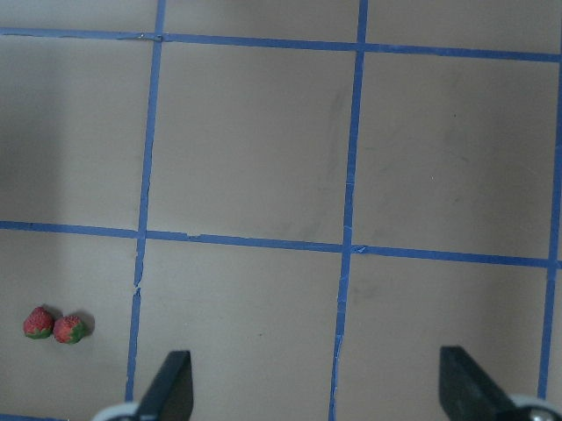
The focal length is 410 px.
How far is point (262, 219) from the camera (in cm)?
48.2
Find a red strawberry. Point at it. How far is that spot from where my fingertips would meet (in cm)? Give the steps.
Where the fingertips would meet: at (313, 358), depth ≈ 16.0 cm
Red strawberry: at (38, 324), depth ≈ 46.6 cm
Forward = object depth − fingertip depth = 46.6 − 16.0 = 30.6 cm
Right of the fingertips ≈ -29.2 cm
Down from the fingertips ≈ 7.2 cm
Straight-line distance = √(forward² + right² + down²) = √(30.6² + (-29.2)² + 7.2²) = 42.9 cm
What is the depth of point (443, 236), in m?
0.473
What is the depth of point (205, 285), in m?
0.484
